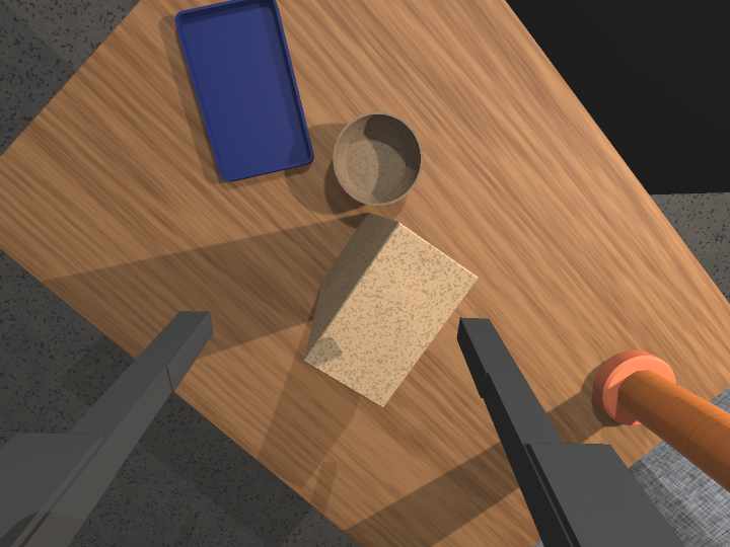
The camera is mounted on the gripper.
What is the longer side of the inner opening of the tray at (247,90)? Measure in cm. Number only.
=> 14.9
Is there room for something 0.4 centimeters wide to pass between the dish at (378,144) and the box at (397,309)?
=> Yes
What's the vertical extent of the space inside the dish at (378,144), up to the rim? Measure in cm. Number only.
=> 2.8
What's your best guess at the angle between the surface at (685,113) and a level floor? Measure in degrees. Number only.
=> 90
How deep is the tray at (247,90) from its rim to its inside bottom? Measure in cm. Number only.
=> 0.9
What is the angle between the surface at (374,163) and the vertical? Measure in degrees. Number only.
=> 90
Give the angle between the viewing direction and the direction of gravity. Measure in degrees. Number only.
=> 11
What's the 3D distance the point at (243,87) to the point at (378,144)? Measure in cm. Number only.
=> 14.2
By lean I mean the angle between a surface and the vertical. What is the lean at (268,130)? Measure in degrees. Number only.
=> 90
